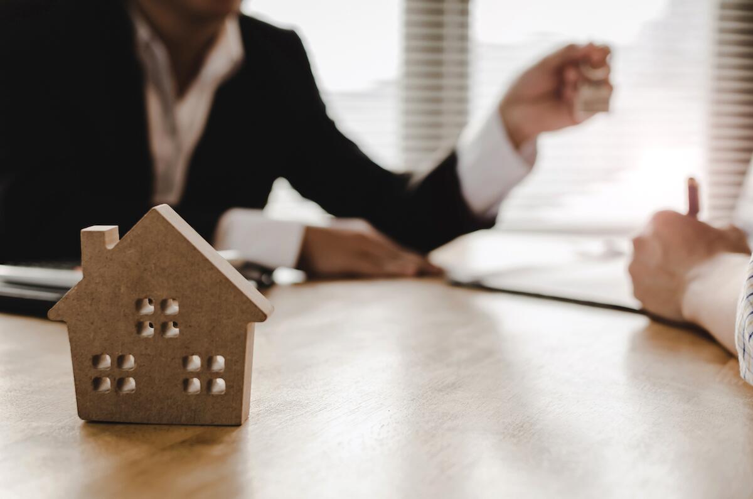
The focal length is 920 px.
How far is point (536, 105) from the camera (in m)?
1.005
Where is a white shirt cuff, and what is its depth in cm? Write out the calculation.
Position in the image: (491, 165)
Endpoints: (482, 217), (497, 110)
Size in pixels = sqrt((497 - 482)^2 + (217 - 110)^2) = 108 px
Physical size: about 12.0 cm
Depth = focal length * physical size / size in pixels = 920 * 12.0 / 108 = 102.2 cm
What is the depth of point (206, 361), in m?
0.496
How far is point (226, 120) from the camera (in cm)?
117.6
